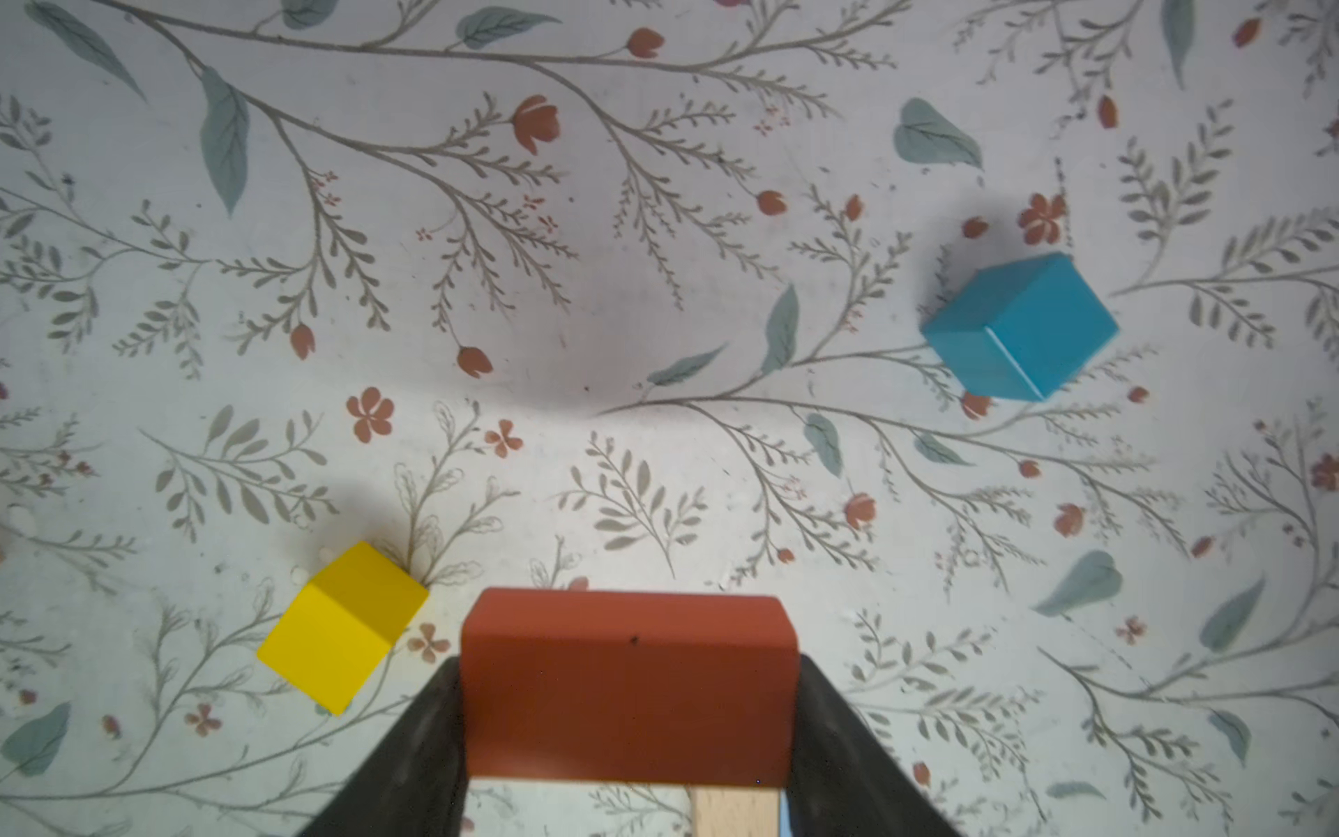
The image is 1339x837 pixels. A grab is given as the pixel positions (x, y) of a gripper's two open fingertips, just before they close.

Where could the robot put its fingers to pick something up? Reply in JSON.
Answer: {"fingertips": [[943, 455], [1044, 202]]}

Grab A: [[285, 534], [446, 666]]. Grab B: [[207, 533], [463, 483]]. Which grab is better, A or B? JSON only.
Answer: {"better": "A", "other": "slips"}

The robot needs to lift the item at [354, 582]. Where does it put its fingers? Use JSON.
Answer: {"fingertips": [[297, 557], [424, 658]]}

